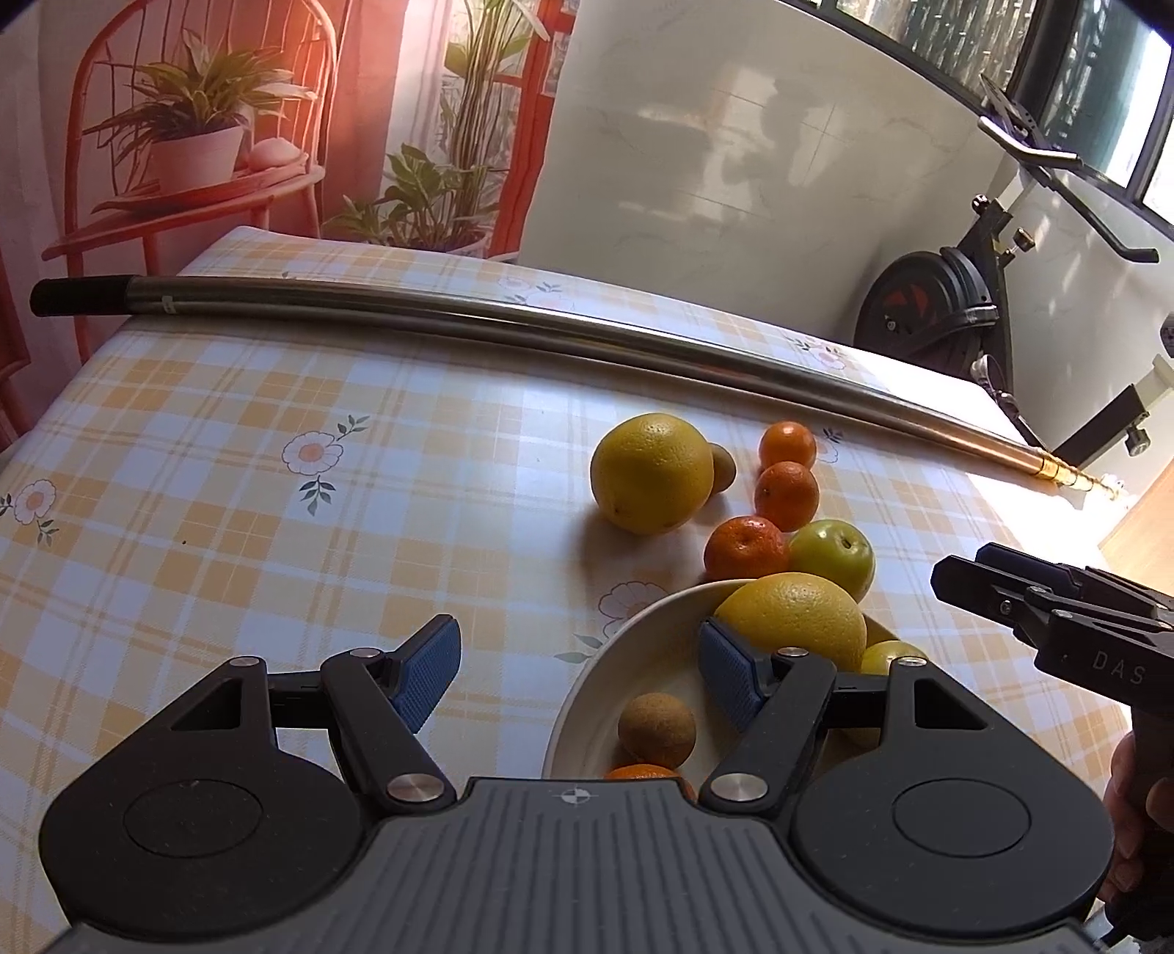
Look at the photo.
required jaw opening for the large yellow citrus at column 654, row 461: 2.3 in.
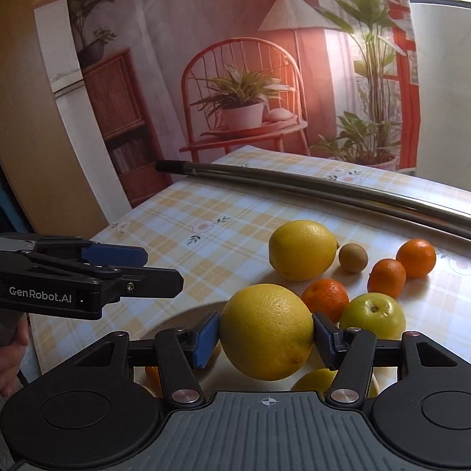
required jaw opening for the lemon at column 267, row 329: 1.7 in.
